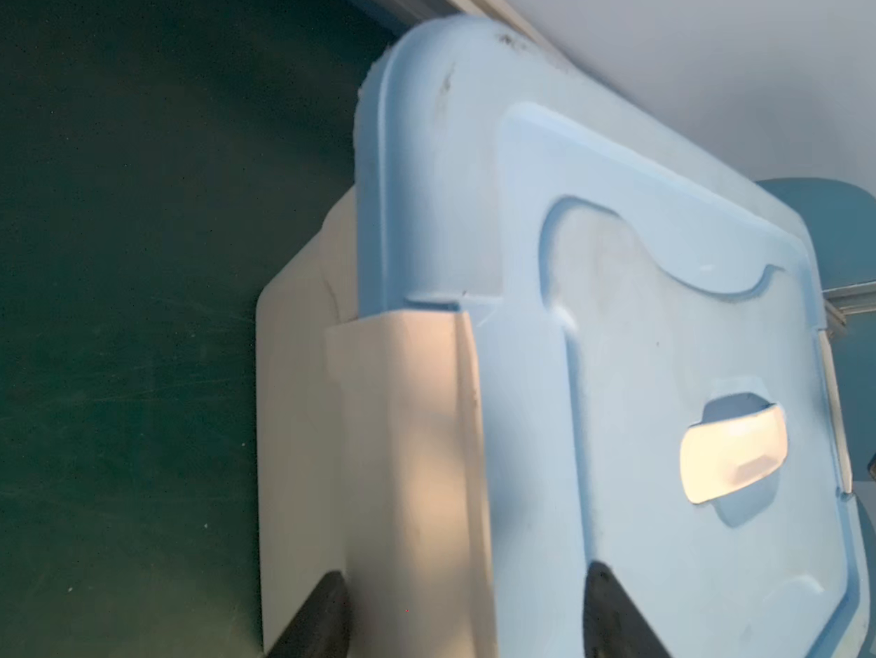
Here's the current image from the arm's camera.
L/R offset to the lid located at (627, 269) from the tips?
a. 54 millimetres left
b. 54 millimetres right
b.
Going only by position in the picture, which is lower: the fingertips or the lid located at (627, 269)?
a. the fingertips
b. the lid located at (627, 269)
a.
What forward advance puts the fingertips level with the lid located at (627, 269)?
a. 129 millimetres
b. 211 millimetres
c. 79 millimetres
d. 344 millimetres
c.
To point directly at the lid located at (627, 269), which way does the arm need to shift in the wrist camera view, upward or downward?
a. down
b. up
b.
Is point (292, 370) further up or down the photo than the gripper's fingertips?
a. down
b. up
b.
